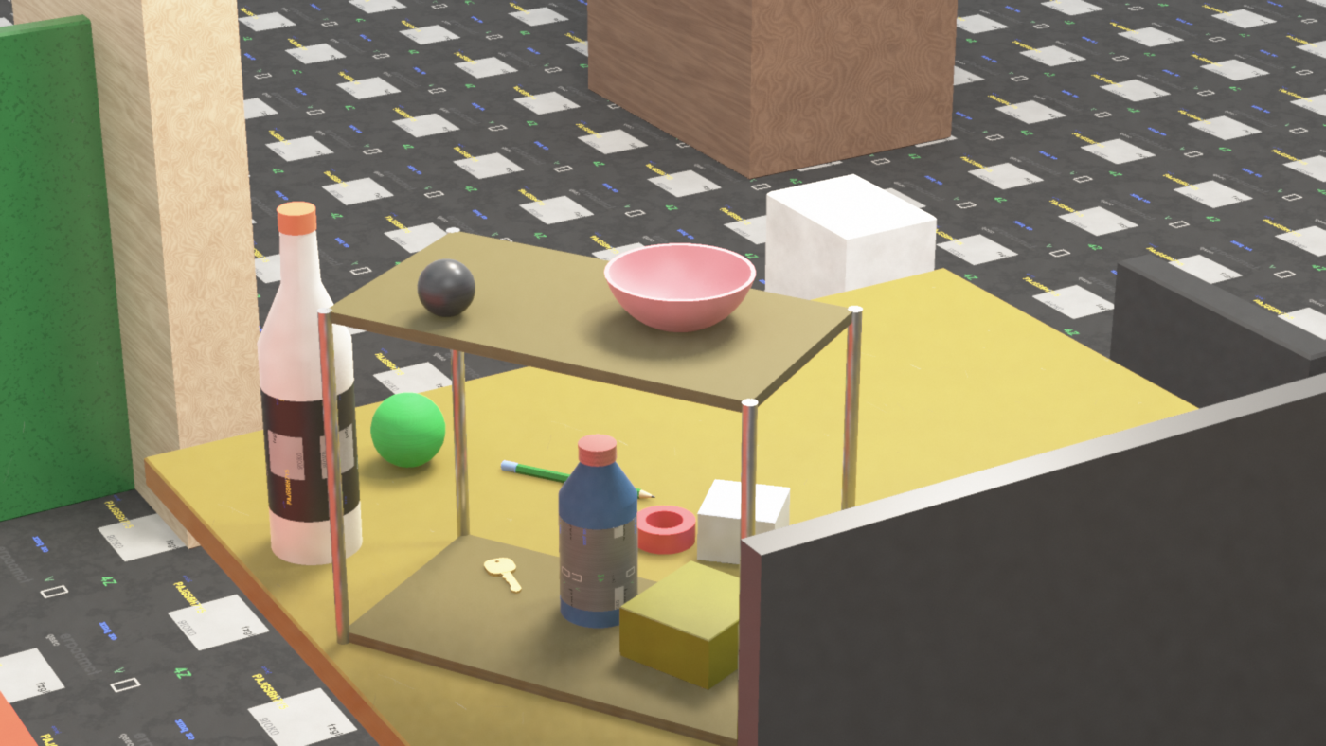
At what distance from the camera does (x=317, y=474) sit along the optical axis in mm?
2098

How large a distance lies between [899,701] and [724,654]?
0.517m

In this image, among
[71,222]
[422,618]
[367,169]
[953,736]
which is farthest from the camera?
[367,169]

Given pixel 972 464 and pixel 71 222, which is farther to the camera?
pixel 71 222

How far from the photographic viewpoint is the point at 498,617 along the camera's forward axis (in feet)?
6.675

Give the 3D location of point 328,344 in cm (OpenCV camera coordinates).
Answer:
(-24.8, -2.1, 190.8)

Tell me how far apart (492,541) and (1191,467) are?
31.74 inches

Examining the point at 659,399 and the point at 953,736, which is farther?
the point at 659,399

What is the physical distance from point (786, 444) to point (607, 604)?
1.246 ft

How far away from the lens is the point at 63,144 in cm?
368.0

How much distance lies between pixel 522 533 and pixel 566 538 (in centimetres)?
18.9

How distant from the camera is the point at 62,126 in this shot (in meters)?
3.669

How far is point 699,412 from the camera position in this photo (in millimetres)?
2400

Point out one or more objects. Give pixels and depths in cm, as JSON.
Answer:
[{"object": "bottle", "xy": [597, 537], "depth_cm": 198.6}, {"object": "ball", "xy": [407, 430], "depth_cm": 225.5}]

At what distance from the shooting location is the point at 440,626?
2.022 m

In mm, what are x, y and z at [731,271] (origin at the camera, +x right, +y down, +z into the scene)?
(51, -75, 1903)

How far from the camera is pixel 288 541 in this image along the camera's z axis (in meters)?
2.127

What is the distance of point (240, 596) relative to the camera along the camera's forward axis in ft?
11.961
